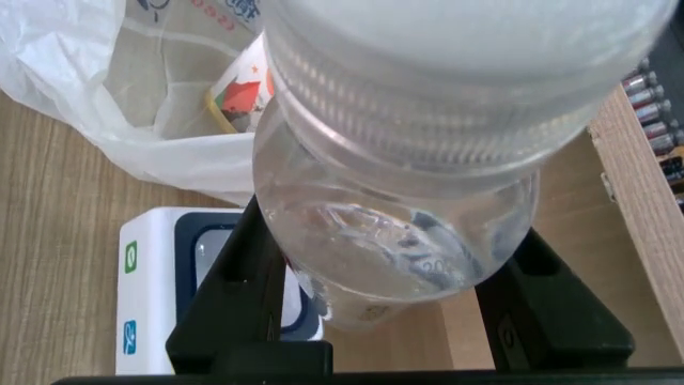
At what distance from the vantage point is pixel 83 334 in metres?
0.200

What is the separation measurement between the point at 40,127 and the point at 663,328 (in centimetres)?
40.4

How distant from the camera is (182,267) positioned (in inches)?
7.66

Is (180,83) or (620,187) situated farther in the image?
(180,83)

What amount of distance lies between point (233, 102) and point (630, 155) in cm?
28.7

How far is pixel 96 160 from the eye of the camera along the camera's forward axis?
0.234 m

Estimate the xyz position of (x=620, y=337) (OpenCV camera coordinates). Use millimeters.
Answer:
(53, 28, 64)

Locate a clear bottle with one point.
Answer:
(395, 235)

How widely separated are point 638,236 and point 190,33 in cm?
37.9

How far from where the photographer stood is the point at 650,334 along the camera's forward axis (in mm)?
229

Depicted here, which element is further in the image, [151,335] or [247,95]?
[247,95]

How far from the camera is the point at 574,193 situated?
0.352m

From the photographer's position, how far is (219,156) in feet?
0.664

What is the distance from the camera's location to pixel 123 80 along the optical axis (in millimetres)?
266

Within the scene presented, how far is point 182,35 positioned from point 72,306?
234 millimetres

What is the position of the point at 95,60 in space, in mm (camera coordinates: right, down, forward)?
(-115, -62, 165)

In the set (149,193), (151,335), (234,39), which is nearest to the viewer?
(151,335)

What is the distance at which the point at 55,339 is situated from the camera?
0.628ft
